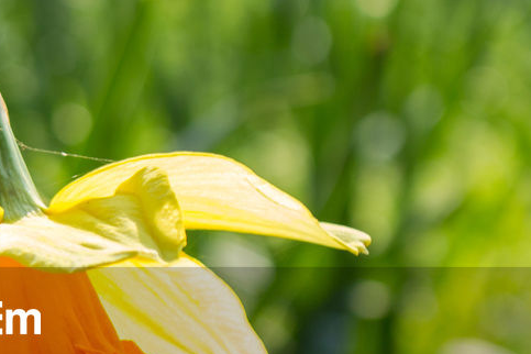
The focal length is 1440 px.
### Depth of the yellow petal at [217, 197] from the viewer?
17.5 centimeters

